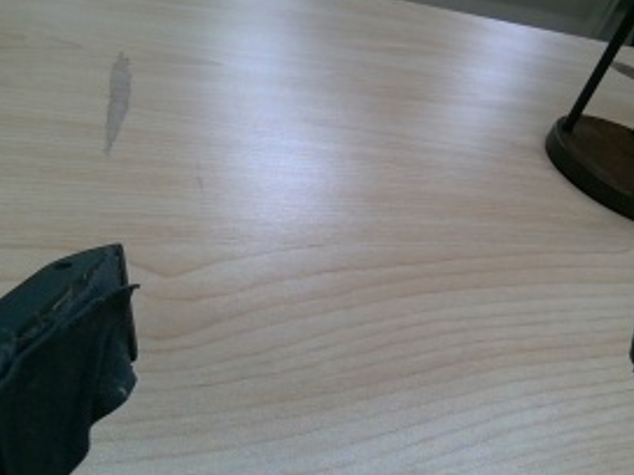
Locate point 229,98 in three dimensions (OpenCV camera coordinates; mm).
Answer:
(-45, -71, 263)

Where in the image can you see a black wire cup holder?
(628, 178)

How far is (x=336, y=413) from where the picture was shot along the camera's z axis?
0.142 metres

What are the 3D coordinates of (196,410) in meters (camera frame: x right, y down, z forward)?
(-0.032, 0.046, 0.134)

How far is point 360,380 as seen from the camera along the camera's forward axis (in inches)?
5.99

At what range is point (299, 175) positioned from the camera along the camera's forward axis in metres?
0.227

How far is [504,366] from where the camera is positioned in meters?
0.169

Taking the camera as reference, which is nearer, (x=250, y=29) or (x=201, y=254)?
(x=201, y=254)

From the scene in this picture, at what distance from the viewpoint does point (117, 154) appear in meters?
0.208

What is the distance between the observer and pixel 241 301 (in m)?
0.165

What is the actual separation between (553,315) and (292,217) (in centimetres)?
11.0

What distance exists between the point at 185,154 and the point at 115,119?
37 mm

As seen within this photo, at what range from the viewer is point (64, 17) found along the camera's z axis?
0.945 ft

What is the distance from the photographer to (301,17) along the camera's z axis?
0.383 meters

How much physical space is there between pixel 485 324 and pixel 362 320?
0.048m

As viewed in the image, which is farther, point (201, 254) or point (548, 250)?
point (548, 250)

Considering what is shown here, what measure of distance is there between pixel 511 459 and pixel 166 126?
191mm

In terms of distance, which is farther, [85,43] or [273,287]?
[85,43]
